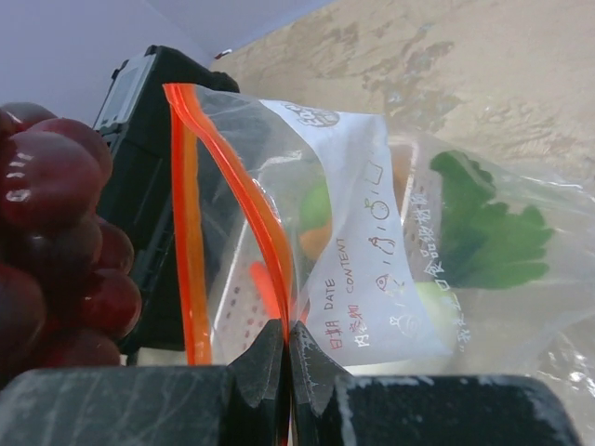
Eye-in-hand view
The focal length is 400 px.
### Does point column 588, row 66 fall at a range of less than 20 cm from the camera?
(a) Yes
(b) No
(b)

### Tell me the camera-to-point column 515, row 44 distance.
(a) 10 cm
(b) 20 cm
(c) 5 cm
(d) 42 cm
(d)

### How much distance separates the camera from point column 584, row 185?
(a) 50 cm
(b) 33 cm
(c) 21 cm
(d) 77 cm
(b)

